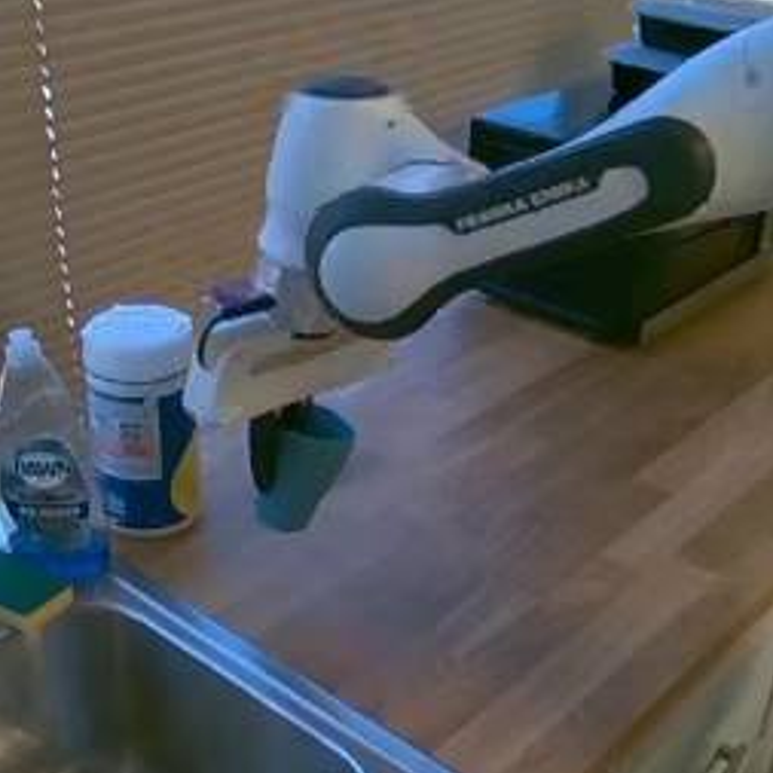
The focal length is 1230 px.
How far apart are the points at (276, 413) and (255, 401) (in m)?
0.045
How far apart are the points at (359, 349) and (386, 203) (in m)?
0.255
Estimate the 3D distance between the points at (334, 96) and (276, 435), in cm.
28.5
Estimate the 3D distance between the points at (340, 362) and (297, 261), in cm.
13.1
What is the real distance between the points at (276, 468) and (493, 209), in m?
0.358
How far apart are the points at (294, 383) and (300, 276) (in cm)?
10.5
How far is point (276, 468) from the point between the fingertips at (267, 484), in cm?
2.6
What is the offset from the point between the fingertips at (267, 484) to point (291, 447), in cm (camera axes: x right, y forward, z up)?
2.0, -2.2, 3.1
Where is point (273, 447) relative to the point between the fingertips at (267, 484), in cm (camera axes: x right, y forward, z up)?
0.4, -4.1, 3.1
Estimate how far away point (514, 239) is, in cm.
74.7
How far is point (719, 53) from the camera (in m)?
0.718
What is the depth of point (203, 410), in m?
0.935
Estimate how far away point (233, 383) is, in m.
0.930
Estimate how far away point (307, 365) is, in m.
0.982
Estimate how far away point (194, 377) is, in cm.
93.5
